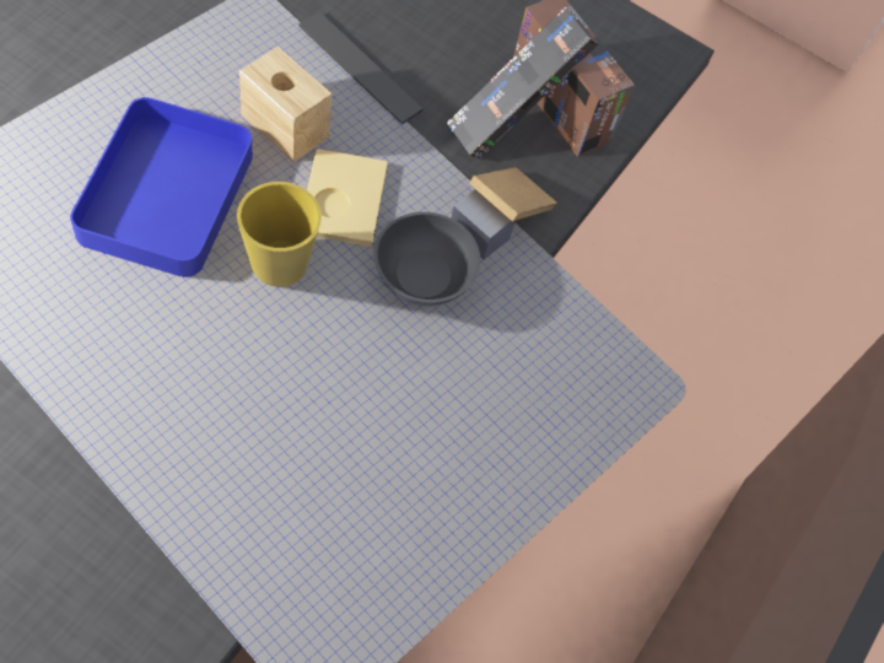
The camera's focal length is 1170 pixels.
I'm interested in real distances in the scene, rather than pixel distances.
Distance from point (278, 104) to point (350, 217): 12 centimeters
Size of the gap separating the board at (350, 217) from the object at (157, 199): 6 centimeters
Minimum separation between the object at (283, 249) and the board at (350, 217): 1 centimeter
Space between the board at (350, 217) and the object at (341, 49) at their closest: 5 centimeters
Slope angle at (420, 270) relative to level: 0°
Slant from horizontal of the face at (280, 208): 82°
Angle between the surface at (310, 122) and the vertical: 0°
